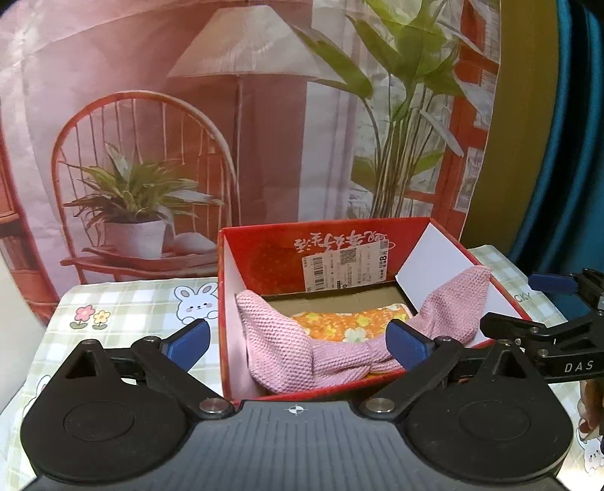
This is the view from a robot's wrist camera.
(1) Estimate the distance that separates the barcode label at (347, 272) and the orange floral cloth at (340, 325). Answer in cm.
Solution: About 8.3 centimetres, straight-line.
(2) How long would the barcode label at (347, 272) be if I held it up to a ruler in cm?
Solution: Around 13.2 centimetres long.
(3) Depth reading at the orange floral cloth at (340, 325) in cm?
Solution: 37.1 centimetres from the camera.
